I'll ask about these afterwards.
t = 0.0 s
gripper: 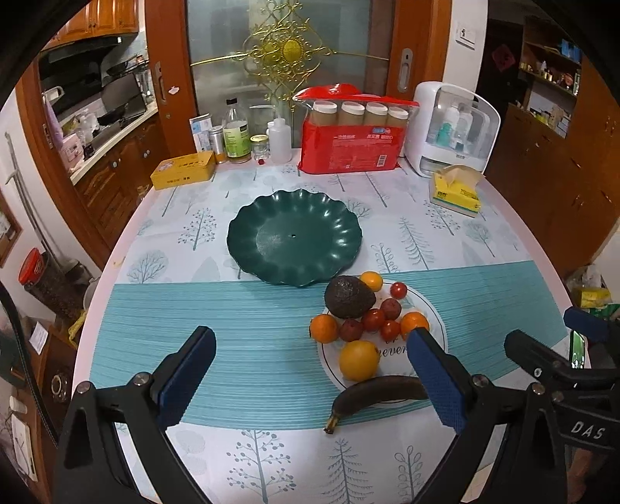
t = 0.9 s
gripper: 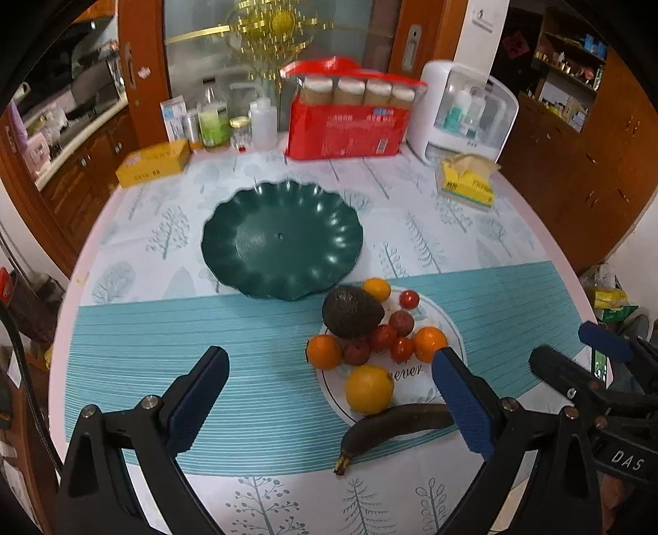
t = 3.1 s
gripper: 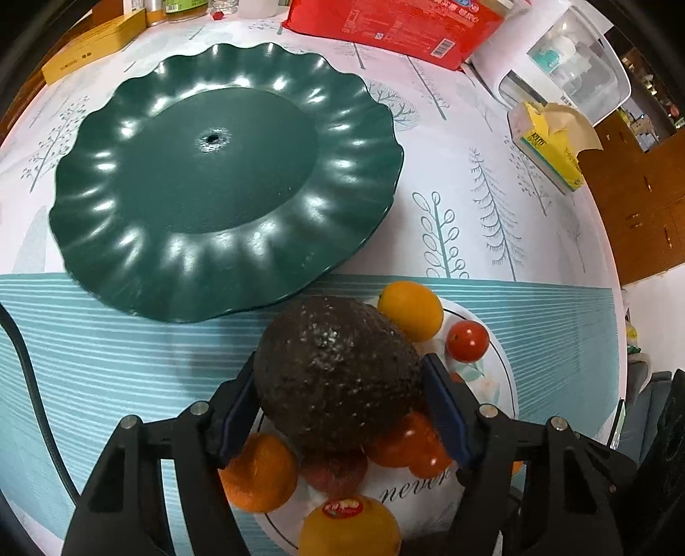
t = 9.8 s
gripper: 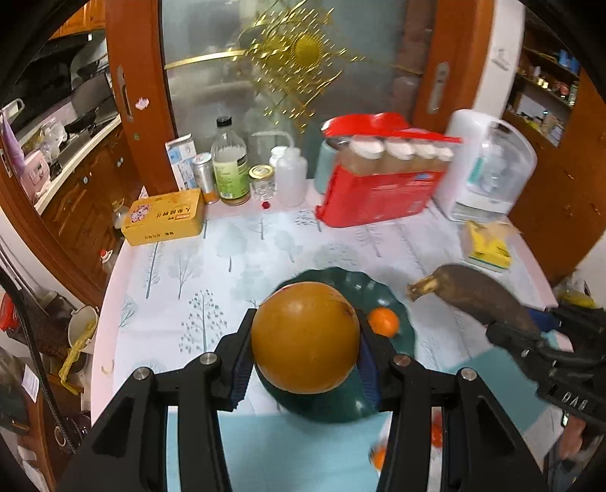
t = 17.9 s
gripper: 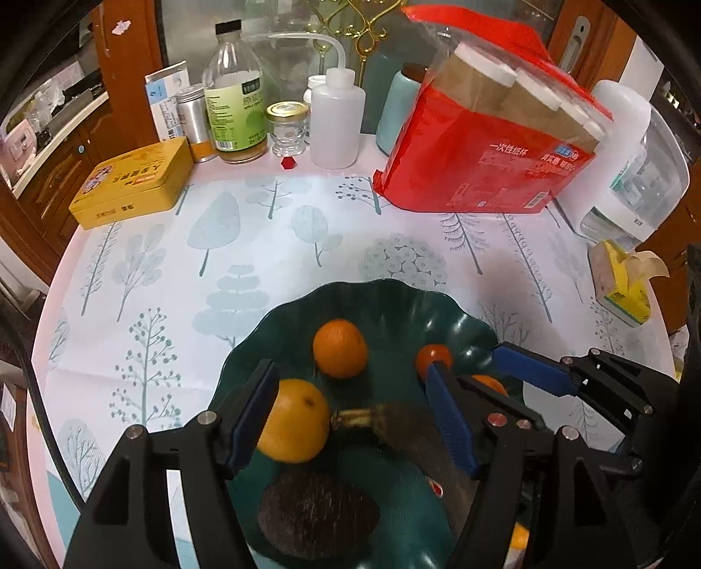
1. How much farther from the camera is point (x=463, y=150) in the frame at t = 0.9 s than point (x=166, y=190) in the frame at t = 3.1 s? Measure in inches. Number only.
15.0
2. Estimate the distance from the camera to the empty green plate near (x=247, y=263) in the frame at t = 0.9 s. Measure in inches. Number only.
13.4
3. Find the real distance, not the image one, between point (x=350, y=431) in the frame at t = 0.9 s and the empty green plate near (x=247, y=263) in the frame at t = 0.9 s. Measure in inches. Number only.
9.9
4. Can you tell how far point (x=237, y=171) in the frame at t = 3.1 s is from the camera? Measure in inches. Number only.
5.4
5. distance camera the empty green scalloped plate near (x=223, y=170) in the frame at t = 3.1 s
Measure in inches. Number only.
5.3
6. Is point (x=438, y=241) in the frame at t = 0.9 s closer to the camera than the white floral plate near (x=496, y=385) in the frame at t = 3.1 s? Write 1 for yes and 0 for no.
0
